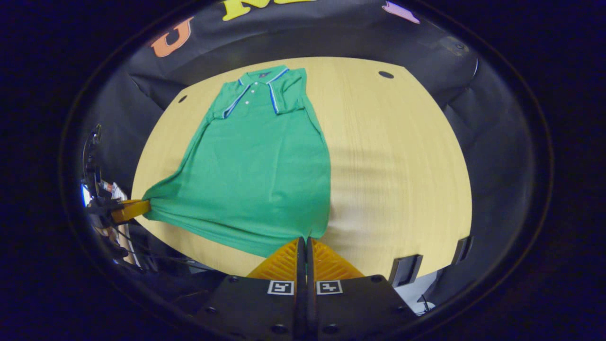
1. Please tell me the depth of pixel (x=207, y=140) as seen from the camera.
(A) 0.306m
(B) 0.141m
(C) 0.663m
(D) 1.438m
(A)
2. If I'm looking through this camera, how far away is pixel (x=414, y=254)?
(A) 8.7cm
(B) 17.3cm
(B)
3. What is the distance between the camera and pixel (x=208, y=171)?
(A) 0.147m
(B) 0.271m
(B)
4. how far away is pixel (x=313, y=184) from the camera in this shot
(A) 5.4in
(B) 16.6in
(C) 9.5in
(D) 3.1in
(C)
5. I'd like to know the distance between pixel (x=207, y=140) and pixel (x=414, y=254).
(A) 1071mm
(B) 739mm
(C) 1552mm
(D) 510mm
(D)
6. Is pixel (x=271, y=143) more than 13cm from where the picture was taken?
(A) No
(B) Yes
(B)
